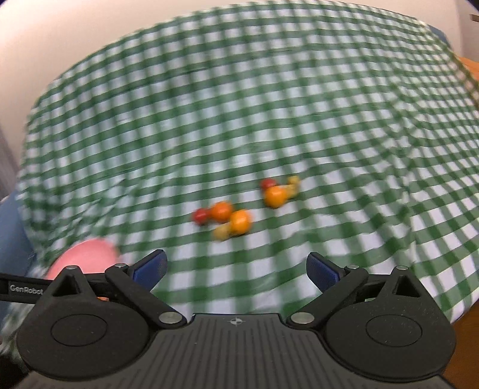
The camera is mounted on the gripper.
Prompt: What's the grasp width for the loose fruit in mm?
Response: Around 39 millimeters across.

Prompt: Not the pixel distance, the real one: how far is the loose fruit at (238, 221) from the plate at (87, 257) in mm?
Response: That's roughly 326 millimeters.

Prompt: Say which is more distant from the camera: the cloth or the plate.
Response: Farther: the cloth

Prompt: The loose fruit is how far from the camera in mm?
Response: About 367 millimeters.

